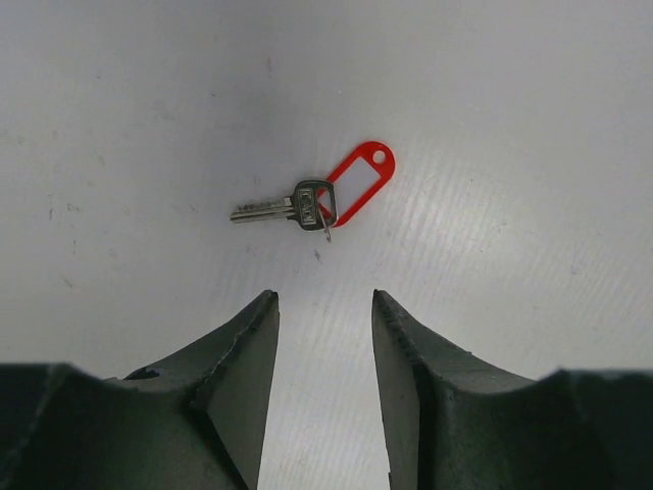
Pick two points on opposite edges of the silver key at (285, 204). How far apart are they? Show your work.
True size ≈ 4.1 cm
Opposite edges: (250, 204), (335, 204)
Size in the image = 335 − 250 = 85 px
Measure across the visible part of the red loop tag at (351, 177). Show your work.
True size ≈ 2.2 cm
Opposite edges: (339, 165), (371, 197)
Size in the image = √((371 − 339)² + (197 − 165)²) = 45 px
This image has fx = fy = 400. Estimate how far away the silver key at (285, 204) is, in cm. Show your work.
Distance = focal length × true size ÷ size in the image = 400 × 4.1 ÷ 85 = 19.3 cm
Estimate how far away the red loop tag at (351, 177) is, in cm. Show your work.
Distance = focal length × true size ÷ size in the image = 400 × 2.2 ÷ 45 = 19.6 cm
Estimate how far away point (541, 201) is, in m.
0.198
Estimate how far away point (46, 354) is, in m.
0.217
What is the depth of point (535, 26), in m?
0.177
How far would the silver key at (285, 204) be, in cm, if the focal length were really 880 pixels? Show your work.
Distance = focal length × true size ÷ size in the image = 880 × 4.1 ÷ 85 = 42.4 cm
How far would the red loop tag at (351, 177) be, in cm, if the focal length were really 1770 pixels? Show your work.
Distance = focal length × true size ÷ size in the image = 1770 × 2.2 ÷ 45 = 86.5 cm
